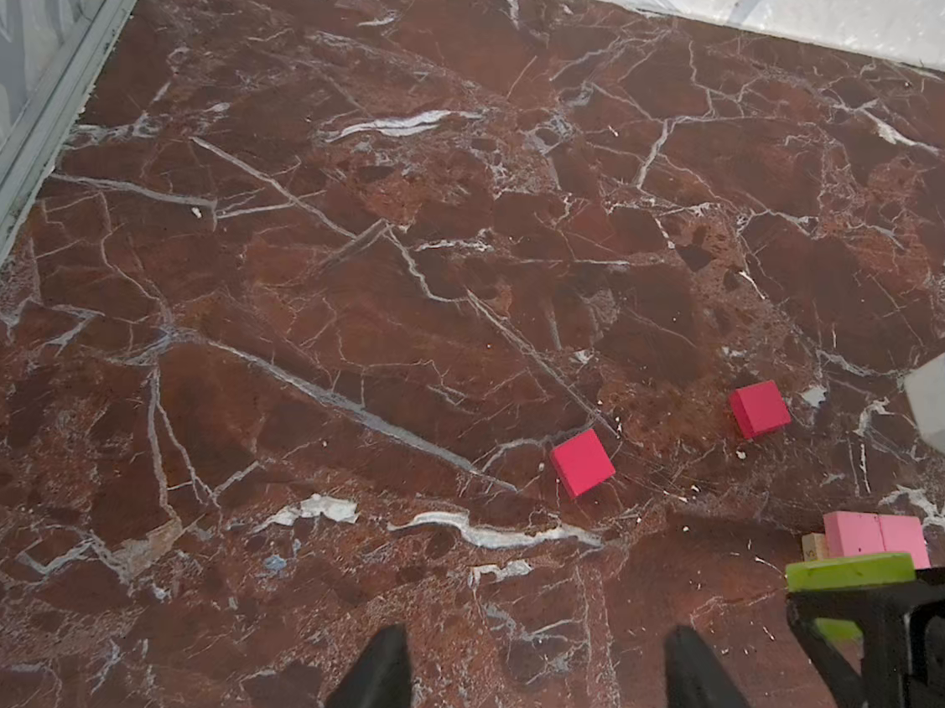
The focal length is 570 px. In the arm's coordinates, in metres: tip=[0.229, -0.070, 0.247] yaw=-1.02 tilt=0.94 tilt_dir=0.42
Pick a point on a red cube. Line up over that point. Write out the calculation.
Red cube: pixel (584, 467)
Going straight down, the gripper lands at: (457, 652)
Gap right in the image ≈ 0.071 m
Gap up in the image ≈ 0.095 m
Image right, in the arm's axes = (cos(yaw), sin(yaw)) = (cos(-1.02), sin(-1.02)) = (0.523, -0.852)
Image up, in the arm's axes = (-sin(yaw), cos(yaw)) = (0.852, 0.523)
Move = gap right * image right + gap up * image up = 0.071 * (0.523, -0.852) + 0.095 * (0.852, 0.523) = (0.118, -0.011) m
Goal = tip + move = (0.229, -0.070) + (0.118, -0.011) = (0.347, -0.081) m
Length of the move = sqrt(0.118^2 + (-0.011)^2) = 0.119 m
Lined up already (within 0.02 m)? 0.119 >= 0.02, so no
